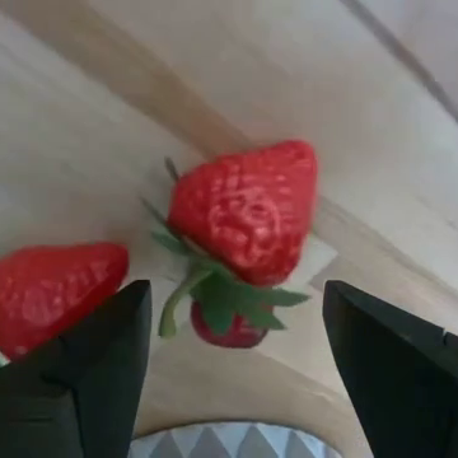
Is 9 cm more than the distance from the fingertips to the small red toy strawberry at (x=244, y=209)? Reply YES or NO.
YES
